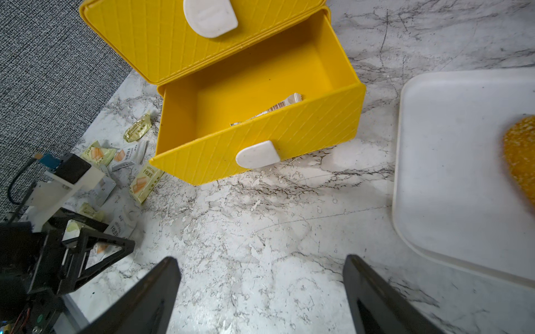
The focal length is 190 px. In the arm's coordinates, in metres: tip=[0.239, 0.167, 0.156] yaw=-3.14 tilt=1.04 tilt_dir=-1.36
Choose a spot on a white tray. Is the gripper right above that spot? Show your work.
White tray: at (465, 213)
Going straight down, the gripper lands at: (304, 276)
Error right in the picture: about 0.167 m
Error up in the picture: about 0.051 m
Picture right, in the arm's axes = (cos(yaw), sin(yaw)) = (cos(-3.14), sin(-3.14)) = (-1.000, -0.002)
Picture up, in the arm's axes = (-sin(yaw), cos(yaw)) = (0.002, -1.000)
Move = error right * picture right + error up * picture up = 0.167 * (-1.000, -0.002) + 0.051 * (0.002, -1.000) = (-0.167, -0.051) m
New position = tip + move = (0.239, 0.167) + (-0.167, -0.051) = (0.072, 0.116) m
Distance to move = sqrt((-0.167)^2 + (-0.051)^2) = 0.175 m
Lined up (within 0.02 m)? 0.175 >= 0.02, so no
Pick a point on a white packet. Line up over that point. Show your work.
White packet: at (129, 157)
Going straight down, the gripper lands at: (304, 276)
Error right in the picture: about -0.356 m
Error up in the picture: about 0.212 m
Picture right, in the arm's axes = (cos(yaw), sin(yaw)) = (cos(-3.14), sin(-3.14)) = (-1.000, -0.002)
Picture up, in the arm's axes = (-sin(yaw), cos(yaw)) = (0.002, -1.000)
Move = error right * picture right + error up * picture up = -0.356 * (-1.000, -0.002) + 0.212 * (0.002, -1.000) = (0.356, -0.211) m
New position = tip + move = (0.239, 0.167) + (0.356, -0.211) = (0.595, -0.044) m
Distance to move = sqrt(0.356^2 + (-0.211)^2) = 0.414 m
Lined up already (within 0.02 m)? 0.414 >= 0.02, so no
